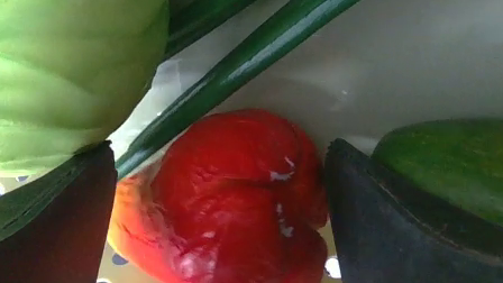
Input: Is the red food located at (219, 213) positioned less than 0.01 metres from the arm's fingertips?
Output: No
